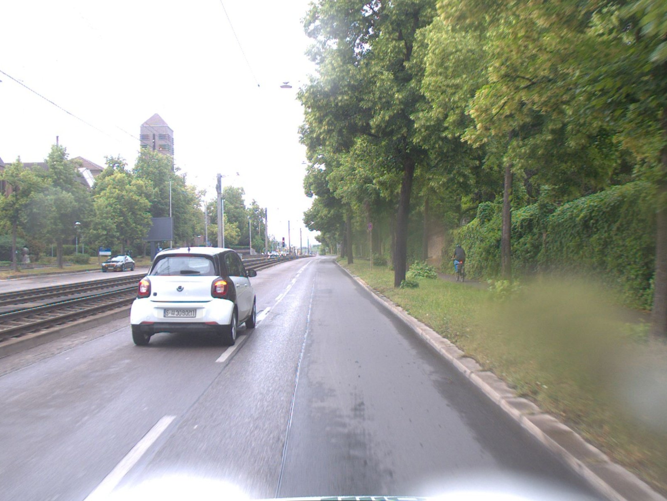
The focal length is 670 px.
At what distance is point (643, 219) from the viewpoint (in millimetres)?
15568

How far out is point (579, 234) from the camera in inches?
759

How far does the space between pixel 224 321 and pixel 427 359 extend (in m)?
2.98

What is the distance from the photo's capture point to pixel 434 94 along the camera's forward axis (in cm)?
1721

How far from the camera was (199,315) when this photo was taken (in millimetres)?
9785

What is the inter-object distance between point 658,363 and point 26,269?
2093 inches

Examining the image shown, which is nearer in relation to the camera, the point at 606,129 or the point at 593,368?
the point at 593,368

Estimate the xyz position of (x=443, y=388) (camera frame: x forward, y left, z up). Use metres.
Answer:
(7.59, -1.24, -1.48)

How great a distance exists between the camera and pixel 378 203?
130 ft

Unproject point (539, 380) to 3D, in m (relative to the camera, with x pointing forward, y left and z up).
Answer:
(6.92, -2.12, -1.27)

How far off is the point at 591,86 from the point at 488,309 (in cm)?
612

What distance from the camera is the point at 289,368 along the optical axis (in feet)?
28.6

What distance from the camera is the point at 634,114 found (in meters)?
9.18

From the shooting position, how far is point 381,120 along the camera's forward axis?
19356mm

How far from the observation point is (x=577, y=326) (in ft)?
33.7

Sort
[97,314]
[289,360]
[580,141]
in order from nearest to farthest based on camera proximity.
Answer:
[289,360], [580,141], [97,314]

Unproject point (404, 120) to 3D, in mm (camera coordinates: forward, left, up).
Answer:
(19674, -2079, 3631)

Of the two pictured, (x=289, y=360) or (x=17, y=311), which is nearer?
(x=289, y=360)

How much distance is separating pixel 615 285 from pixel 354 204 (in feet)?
108

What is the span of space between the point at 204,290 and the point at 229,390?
2872 mm

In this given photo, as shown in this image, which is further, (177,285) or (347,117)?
(347,117)

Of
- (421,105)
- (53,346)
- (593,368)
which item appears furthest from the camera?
(421,105)

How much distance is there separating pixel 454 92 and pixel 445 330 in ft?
17.6
